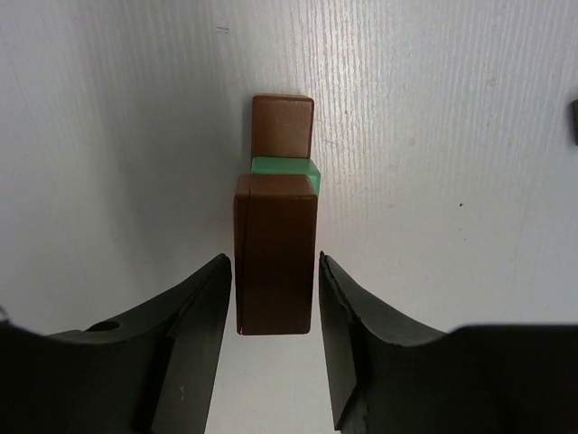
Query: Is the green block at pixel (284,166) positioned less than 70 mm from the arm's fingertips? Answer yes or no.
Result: Yes.
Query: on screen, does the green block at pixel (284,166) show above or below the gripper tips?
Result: The green block at pixel (284,166) appears above the gripper tips in the 2D image.
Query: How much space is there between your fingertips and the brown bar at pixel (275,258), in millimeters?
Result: Close to 15 mm.
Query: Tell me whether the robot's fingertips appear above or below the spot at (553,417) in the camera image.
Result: In the camera image, the robot's fingertips are above the spot at (553,417).
